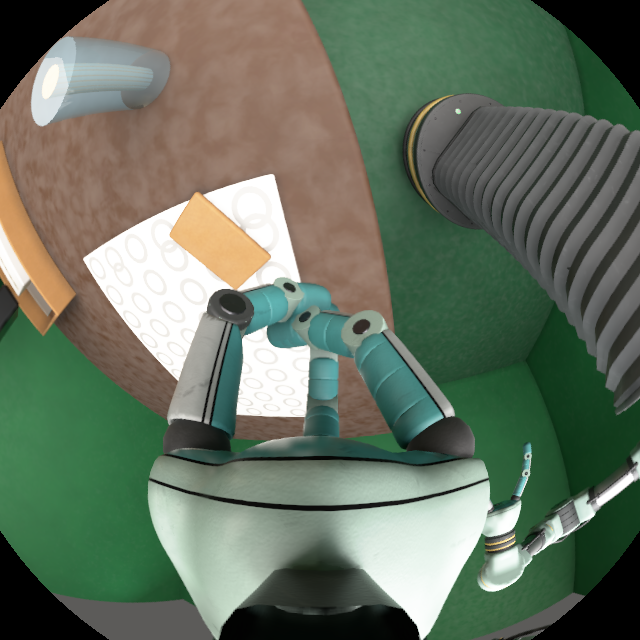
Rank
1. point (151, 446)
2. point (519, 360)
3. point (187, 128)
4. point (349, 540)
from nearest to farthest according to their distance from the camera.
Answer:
point (349, 540) < point (187, 128) < point (151, 446) < point (519, 360)

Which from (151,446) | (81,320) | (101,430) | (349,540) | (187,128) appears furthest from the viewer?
(151,446)

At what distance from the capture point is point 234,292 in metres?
0.08

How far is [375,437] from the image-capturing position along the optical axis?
1.88m

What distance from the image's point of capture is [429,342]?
1.58 m

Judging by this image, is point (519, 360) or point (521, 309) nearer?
point (521, 309)

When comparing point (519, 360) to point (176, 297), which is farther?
point (519, 360)

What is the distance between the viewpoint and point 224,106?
19.1 cm

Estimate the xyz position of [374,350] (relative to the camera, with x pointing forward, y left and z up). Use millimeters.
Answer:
(74, -18, -10)

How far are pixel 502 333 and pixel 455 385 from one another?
2.370ft

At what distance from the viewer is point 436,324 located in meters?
1.45

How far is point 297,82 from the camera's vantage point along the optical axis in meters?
0.17

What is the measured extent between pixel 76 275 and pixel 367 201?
74.5 cm

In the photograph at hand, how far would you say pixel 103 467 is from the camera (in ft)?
3.37

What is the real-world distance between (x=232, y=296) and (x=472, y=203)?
63.1 cm

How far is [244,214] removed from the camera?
30.1 cm

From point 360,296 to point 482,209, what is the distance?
1.211ft

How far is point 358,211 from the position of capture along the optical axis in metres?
0.30

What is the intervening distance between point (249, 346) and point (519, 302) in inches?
71.39

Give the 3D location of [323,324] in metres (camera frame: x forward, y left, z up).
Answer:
(0.098, -0.001, -0.002)

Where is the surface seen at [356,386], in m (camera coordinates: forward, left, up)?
(0.638, -0.105, -0.190)

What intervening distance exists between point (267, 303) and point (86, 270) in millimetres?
649
